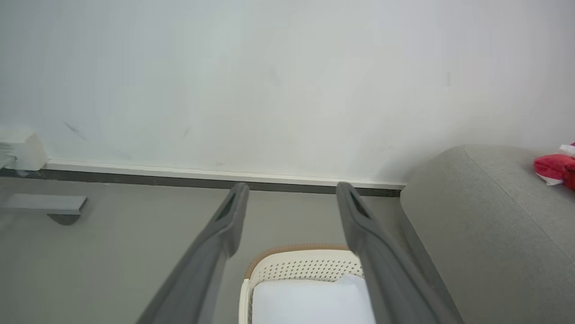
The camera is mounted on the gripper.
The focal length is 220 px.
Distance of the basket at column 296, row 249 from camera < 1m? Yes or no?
yes

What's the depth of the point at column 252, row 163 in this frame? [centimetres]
~65.6cm

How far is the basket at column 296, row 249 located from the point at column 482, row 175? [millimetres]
~423mm

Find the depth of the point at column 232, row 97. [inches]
~20.2in

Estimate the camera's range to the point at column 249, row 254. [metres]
~0.562m

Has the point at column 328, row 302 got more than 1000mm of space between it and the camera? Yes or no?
no

